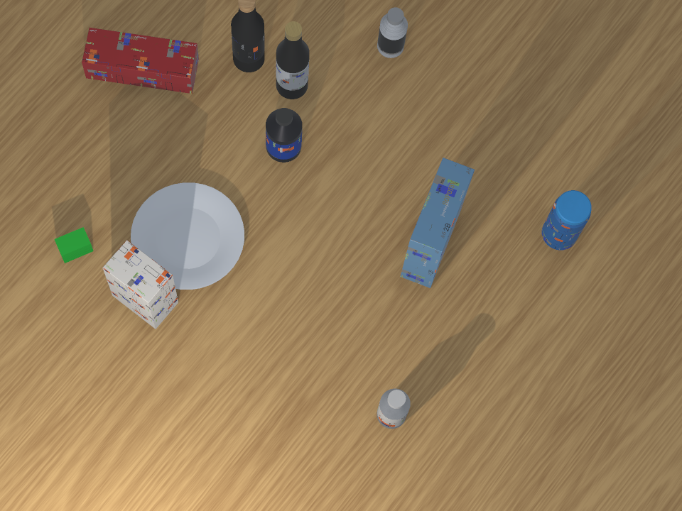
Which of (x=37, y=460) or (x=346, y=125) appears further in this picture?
(x=346, y=125)

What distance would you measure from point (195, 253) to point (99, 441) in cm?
37.7

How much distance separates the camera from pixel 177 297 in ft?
8.836

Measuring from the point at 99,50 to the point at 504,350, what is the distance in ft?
3.014

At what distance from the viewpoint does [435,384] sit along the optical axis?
2.697m

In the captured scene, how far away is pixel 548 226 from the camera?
2.728 m

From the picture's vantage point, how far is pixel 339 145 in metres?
2.831

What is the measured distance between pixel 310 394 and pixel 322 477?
150 mm

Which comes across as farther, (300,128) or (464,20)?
(464,20)

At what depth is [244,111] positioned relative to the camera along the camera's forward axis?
9.333 feet

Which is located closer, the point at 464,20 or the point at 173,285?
the point at 173,285

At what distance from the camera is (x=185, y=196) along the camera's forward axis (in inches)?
109.26

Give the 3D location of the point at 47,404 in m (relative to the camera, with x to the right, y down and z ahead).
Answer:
(-0.512, 0.260, 2.656)

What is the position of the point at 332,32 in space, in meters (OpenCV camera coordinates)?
(-0.017, -0.425, 2.904)

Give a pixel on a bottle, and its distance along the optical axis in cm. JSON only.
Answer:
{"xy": [248, 37], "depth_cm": 273.6}

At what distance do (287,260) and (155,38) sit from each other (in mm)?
479

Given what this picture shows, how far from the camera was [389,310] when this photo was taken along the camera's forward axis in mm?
2736

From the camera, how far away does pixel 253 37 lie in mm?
2738
